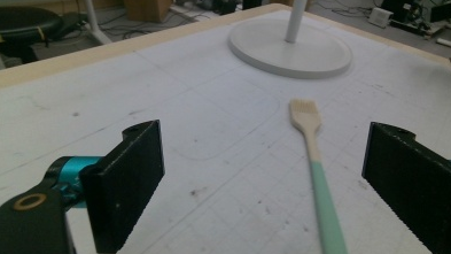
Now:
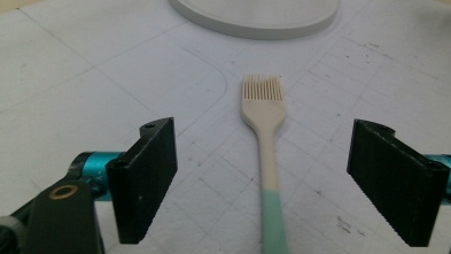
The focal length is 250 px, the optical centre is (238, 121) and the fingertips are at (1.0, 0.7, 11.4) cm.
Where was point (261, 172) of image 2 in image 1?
[308, 153]
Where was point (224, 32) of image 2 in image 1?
[272, 72]
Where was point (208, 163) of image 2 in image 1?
[274, 147]
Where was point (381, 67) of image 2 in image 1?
[385, 100]
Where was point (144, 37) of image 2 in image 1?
[219, 72]
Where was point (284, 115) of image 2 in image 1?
[319, 123]
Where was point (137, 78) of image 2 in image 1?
[220, 97]
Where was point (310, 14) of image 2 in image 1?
[332, 63]
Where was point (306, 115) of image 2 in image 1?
[334, 125]
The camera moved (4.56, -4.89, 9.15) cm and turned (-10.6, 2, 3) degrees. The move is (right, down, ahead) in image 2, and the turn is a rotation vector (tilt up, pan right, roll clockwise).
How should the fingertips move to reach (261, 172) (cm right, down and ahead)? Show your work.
In image 1: (308, 153)
Lens distortion: small
Without the rotation = (308, 153) rotated by (10.6, -2, -3) degrees = (299, 103)
Disparity in y = 103 - 172 = -69 px
Pixels from centre = 103 - 121 = -18 px
Depth = (focal length * move down - pixels from centre * move ahead) / disparity = (250 * (-4.89) - (-18) * 9.15) / (-69) = (-1222.5 - (-164.7)) / (-69) = -1057.8 / (-69) = 15.3 cm
Right of the camera = (x - centre x) * depth / focal length = (261 - 238) * 15.3 / 250 = 1.4 cm
Down from the camera = (y - centre y) * depth / focal length = (172 - 121) * 15.3 / 250 = 3.1 cm
From the fingertips = (right, down, depth) - fingertips = (1.4, 3.1, 15.3) - (1.0, 0.7, 11.4) = (0.4, 2.4, 3.9) cm
Between the fingers? no
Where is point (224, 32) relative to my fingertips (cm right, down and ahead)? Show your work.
In image 1: (272, 72)
Lens distortion: small
Without the rotation = (272, 72) rotated by (10.6, -2, -3) degrees = (261, 20)
Disparity in x = 261 - 224 = 37 px
Pixels from centre = 261 - 238 = 23 px
Depth = (focal length * move right - pixels from centre * move ahead) / disparity = (250 * 4.56 - 23 * 9.15) / 37 = (1140 - 210.45) / 37 = 929.55 / 37 = 25.1 cm
Right of the camera = (x - centre x) * depth / focal length = (224 - 238) * 25.1 / 250 = -1.4 cm
Down from the camera = (y - centre y) * depth / focal length = (32 - 121) * 25.1 / 250 = -8.9 cm
From the fingertips = (right, down, depth) - fingertips = (-1.4, -8.9, 25.1) - (1.0, 0.7, 11.4) = (-2.4, -9.6, 13.7) cm
Between the fingers? no
